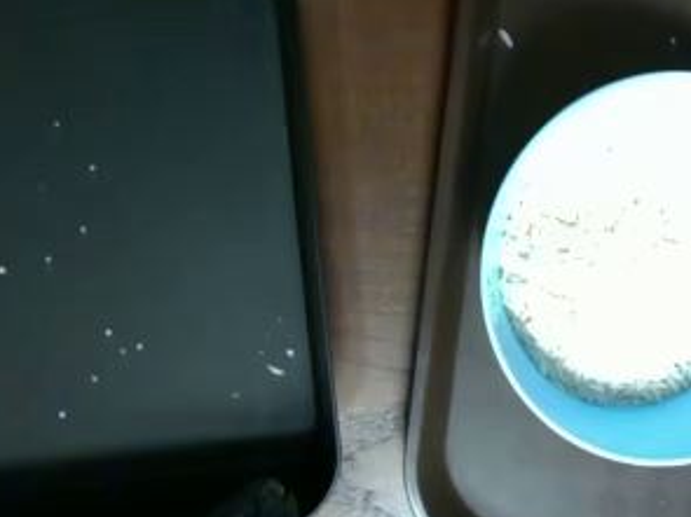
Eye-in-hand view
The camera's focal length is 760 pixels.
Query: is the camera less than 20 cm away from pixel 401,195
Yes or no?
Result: No.
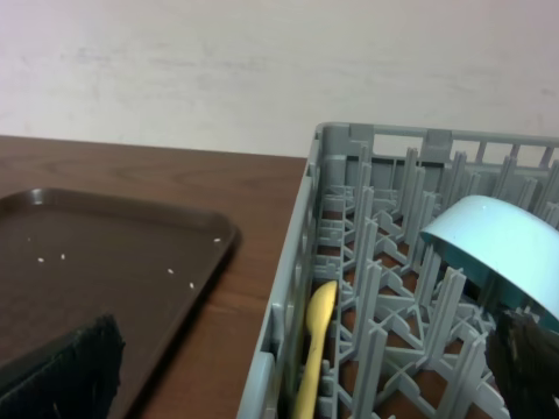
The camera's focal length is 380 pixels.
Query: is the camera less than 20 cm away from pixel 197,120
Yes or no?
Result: No.
